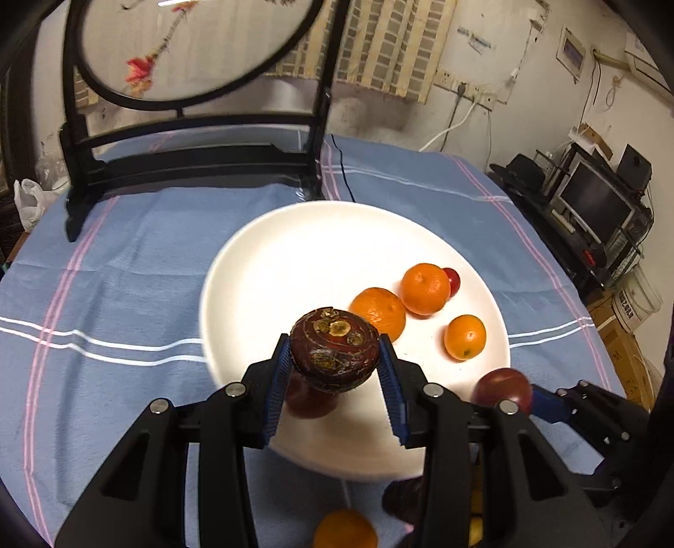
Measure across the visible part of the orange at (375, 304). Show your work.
Physical size ≈ 4.1 cm
Endpoints: (360, 293), (404, 326)
Size in the image = √((404 − 360)² + (326 − 293)²) = 55 px
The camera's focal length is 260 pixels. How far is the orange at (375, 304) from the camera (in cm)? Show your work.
Distance = focal length × physical size ÷ size in the image = 260 × 4.1 ÷ 55 = 19.4 cm
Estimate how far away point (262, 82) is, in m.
0.704
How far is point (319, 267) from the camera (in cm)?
24.0
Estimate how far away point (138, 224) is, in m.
0.235
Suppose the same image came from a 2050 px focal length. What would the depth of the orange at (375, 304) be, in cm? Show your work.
Distance = focal length × physical size ÷ size in the image = 2050 × 4.1 ÷ 55 = 152.8 cm
